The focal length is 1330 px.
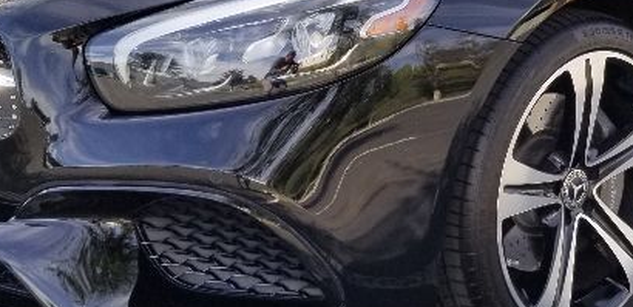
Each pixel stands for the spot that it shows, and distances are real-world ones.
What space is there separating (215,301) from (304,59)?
0.50 meters

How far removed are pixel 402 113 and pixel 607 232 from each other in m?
0.77

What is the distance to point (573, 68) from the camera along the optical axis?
9.41 feet

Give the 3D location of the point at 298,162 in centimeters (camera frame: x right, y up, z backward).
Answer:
(-3, -2, -248)

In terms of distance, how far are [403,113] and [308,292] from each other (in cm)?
39

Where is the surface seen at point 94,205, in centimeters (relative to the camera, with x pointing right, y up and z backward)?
(-41, -10, -255)

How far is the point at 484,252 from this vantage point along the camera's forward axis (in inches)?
107

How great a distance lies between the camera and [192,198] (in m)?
2.49

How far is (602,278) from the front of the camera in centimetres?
314

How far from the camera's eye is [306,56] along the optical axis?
8.19 ft

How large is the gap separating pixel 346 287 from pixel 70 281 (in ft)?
1.69

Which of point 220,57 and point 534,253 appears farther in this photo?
point 534,253

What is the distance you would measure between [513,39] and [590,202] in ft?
1.72

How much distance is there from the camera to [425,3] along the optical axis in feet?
8.52

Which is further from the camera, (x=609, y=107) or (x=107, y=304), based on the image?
(x=609, y=107)

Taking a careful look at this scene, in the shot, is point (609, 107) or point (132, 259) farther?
point (609, 107)

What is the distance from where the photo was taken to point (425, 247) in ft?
8.73

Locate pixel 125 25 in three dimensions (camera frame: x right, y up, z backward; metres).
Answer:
(-0.35, 0.24, -2.53)

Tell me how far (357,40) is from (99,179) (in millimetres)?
539

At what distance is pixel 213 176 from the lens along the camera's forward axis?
246cm

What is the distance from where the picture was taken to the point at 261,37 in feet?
8.17
